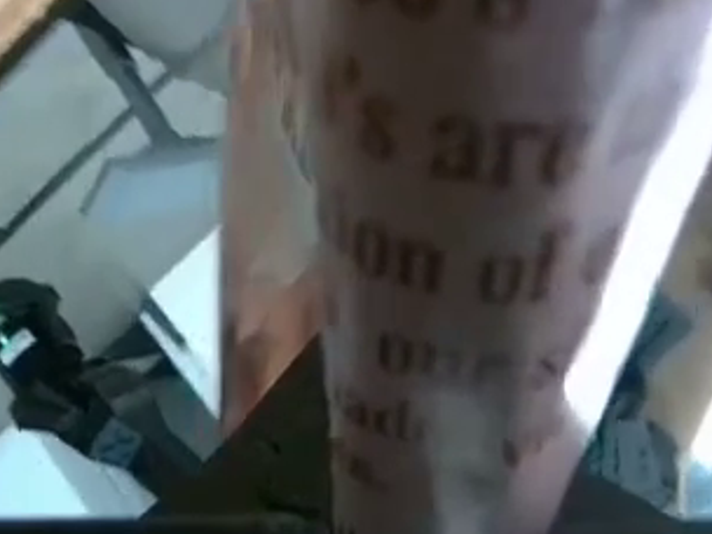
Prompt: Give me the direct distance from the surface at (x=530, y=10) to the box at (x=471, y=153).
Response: Approximately 0.009 meters

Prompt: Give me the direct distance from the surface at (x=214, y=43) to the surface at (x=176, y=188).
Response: Approximately 0.188 meters

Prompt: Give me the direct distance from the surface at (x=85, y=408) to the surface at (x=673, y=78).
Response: Approximately 0.621 meters

